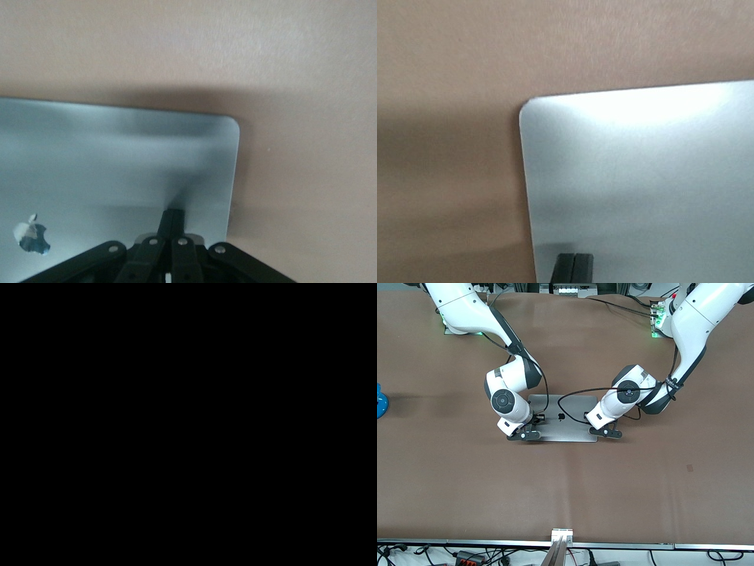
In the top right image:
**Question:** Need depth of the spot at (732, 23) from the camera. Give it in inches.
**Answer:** 7.0 in.

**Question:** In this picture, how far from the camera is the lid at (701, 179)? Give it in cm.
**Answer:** 18.4 cm.

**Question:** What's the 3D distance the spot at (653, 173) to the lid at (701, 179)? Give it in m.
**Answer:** 0.026 m.

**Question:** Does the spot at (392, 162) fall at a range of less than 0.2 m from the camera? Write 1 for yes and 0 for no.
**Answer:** 1

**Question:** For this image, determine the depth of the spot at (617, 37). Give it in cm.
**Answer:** 17.2 cm.

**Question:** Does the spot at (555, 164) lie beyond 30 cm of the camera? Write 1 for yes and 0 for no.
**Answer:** 0

